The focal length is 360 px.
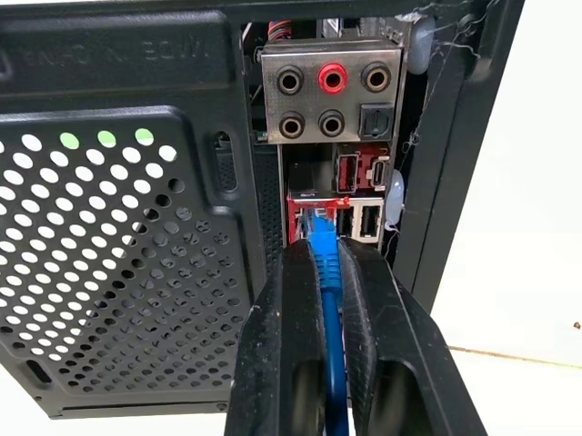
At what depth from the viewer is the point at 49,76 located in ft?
0.290

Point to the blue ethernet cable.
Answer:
(326, 273)

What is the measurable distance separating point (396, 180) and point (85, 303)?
0.123 meters

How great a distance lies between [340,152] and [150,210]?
0.205 feet

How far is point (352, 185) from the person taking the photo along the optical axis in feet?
0.370

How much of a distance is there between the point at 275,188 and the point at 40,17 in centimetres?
7.3

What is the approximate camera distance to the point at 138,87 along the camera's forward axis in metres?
0.091

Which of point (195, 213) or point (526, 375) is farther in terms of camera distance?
point (526, 375)

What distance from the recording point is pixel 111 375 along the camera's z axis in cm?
16.5

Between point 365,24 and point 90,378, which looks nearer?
point 365,24

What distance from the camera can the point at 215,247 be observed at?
122 millimetres

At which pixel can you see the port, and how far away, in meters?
(309, 206), 0.116 meters

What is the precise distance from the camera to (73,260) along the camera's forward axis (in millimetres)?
124

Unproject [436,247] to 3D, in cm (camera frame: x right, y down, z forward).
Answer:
(5.2, 1.0, 12.5)

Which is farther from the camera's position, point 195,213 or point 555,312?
point 555,312

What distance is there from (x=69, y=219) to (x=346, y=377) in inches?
3.83

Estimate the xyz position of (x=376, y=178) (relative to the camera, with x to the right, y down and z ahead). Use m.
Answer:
(0.028, -0.012, 0.110)

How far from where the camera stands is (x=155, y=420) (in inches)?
7.49

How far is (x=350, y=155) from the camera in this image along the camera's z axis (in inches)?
4.22
